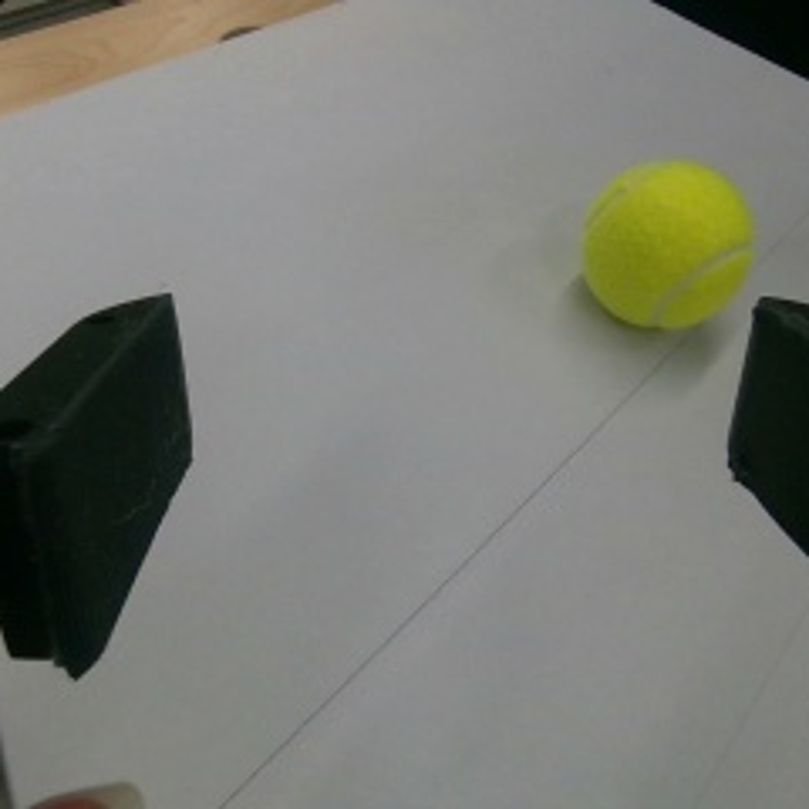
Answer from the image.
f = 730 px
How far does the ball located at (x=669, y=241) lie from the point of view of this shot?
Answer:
26.9 cm
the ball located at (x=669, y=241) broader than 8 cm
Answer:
no
